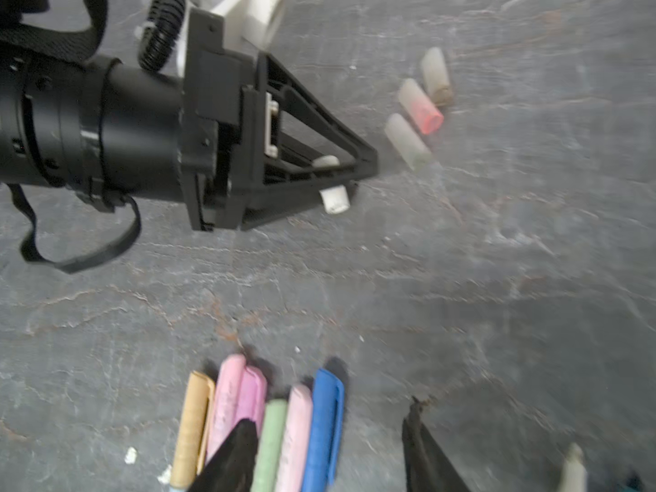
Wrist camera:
Input: State the distance between the gripper fingertips and the blue pen at x=328, y=395. (Unit: m) Number only.
Output: 0.07
